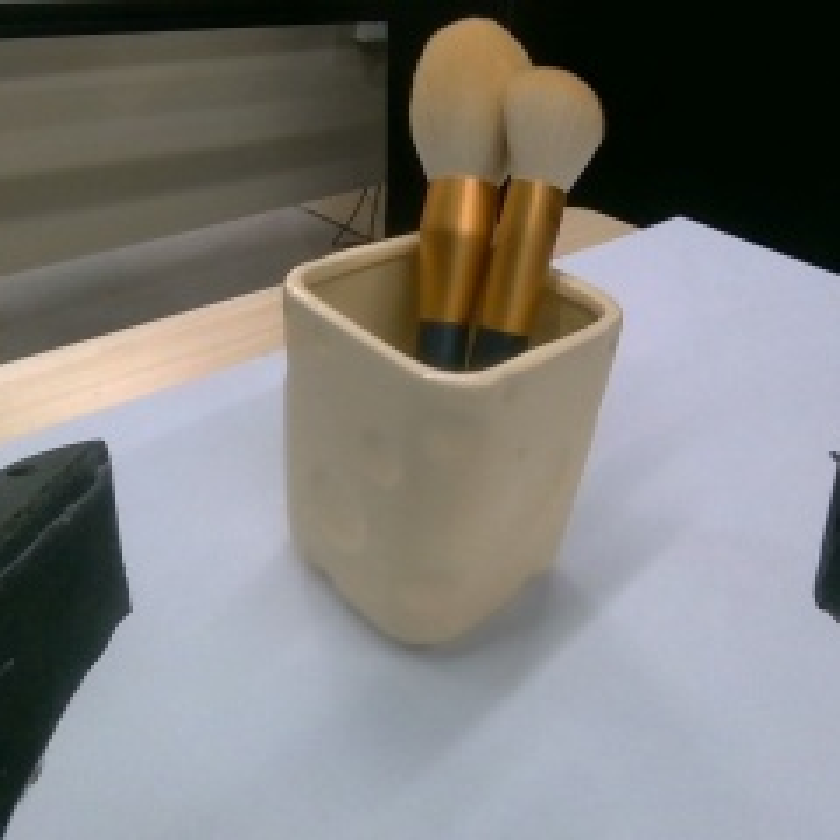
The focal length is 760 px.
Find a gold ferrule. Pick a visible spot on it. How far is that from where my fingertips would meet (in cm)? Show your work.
Where the fingertips would meet: pixel (457, 471), depth ≈ 11.4 cm
Gold ferrule: pixel (456, 229), depth ≈ 23.7 cm
Ahead = object depth - fingertip depth = 23.7 - 11.4 = 12.3 cm
Right of the fingertips ≈ 1.0 cm
Down from the fingertips ≈ -6.7 cm
Distance = √(ahead² + right² + down²) = √(12.3² + 1.0² + (-6.7)²) = 14.0 cm
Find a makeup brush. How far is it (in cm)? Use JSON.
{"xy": [554, 110], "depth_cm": 21.9}
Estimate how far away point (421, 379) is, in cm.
18.7
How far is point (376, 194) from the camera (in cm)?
204.2
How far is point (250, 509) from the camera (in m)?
0.299
